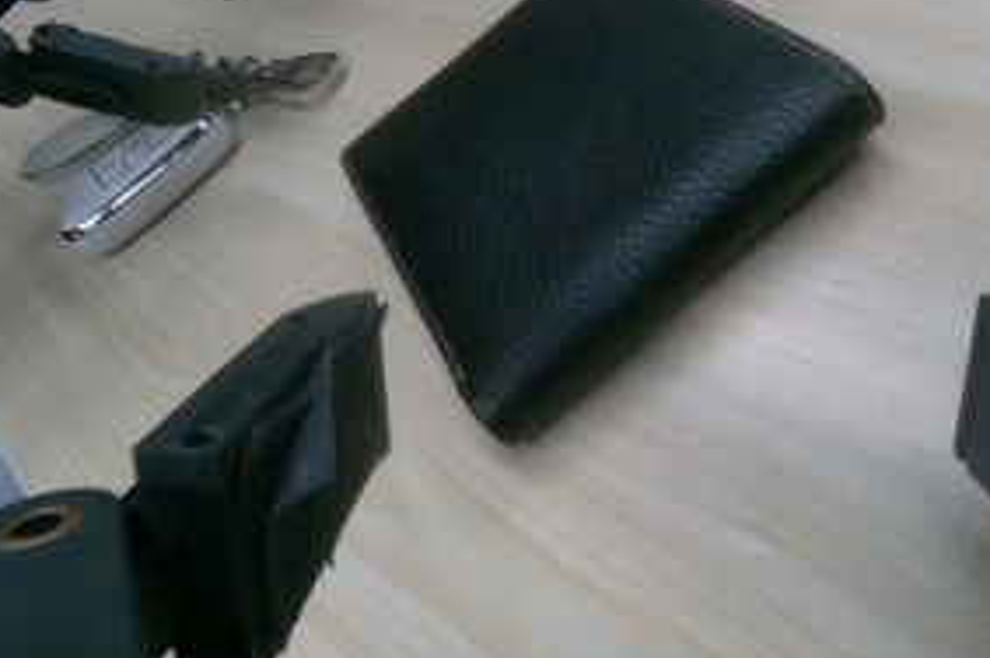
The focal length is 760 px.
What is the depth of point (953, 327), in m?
0.13
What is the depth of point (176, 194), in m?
0.26
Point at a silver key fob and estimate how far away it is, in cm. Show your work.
Pixel: (152, 166)
Endpoints: (68, 240), (202, 117)
Apparent size = sqrt((202 - 68)^2 + (240 - 117)^2) = 182 px
Real size: about 6.2 cm
Distance from the camera = focal length * real size / apparent size = 760 * 6.2 / 182 = 25.9 cm
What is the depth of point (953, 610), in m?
0.11
